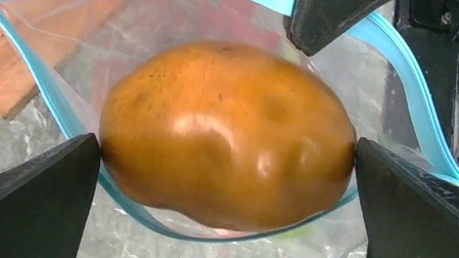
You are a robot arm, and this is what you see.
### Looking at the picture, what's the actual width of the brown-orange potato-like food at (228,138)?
Around 60 millimetres, I'd say.

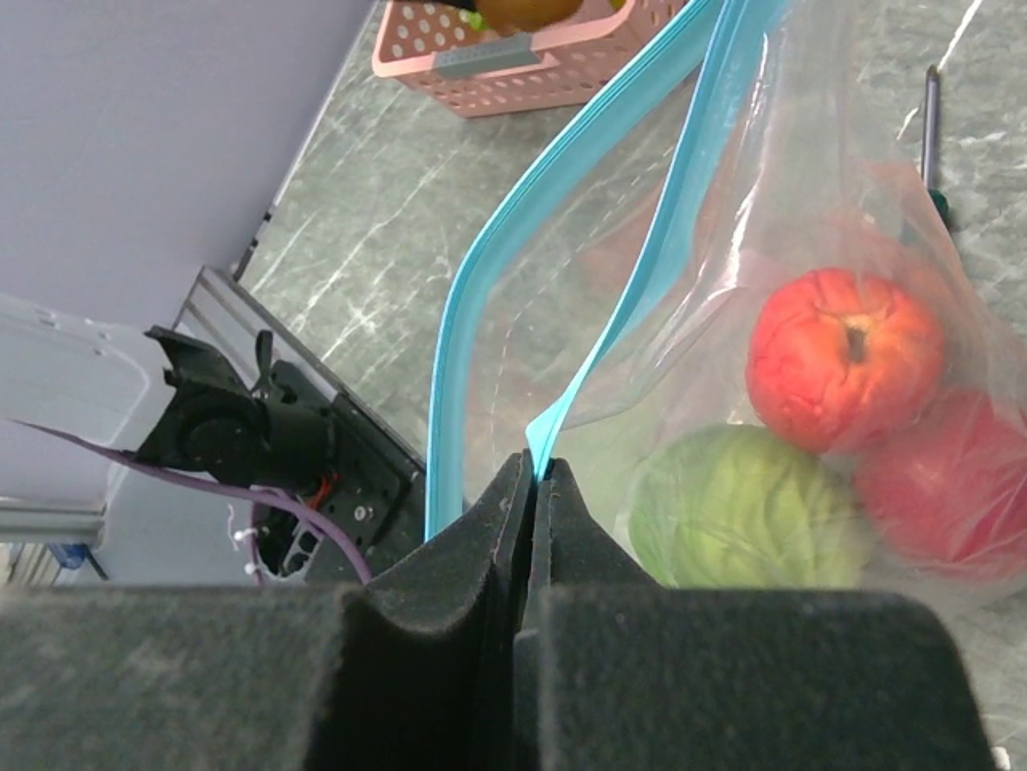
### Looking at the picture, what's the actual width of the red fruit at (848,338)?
Around 64 millimetres, I'd say.

